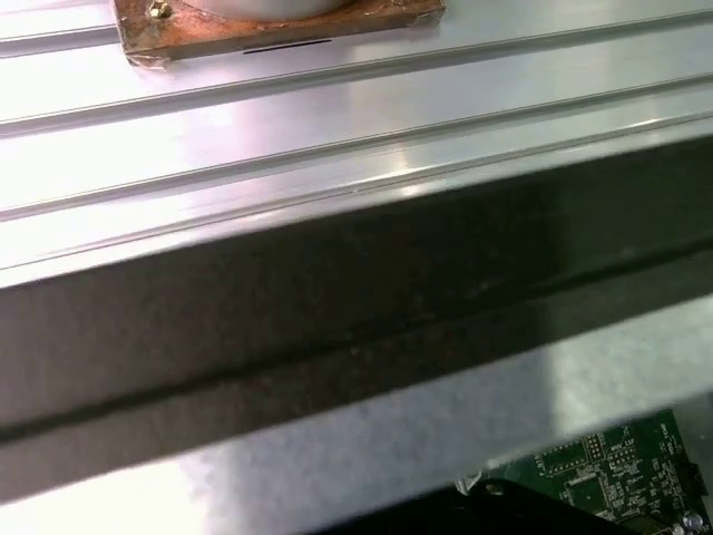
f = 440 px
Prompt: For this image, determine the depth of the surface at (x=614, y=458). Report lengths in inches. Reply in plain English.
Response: In camera coordinates, the surface at (x=614, y=458) has a depth of 7.3in.

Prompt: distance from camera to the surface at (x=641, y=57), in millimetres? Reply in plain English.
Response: The distance from the camera to the surface at (x=641, y=57) is 243mm.

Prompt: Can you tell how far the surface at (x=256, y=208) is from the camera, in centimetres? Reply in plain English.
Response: The surface at (x=256, y=208) is at a depth of 20.1cm.

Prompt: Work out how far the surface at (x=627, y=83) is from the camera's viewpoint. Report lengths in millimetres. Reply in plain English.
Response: The distance between the lens and the surface at (x=627, y=83) is 239mm.

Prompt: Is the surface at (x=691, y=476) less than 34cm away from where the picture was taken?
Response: yep

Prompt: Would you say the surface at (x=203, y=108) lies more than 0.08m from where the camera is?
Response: yep

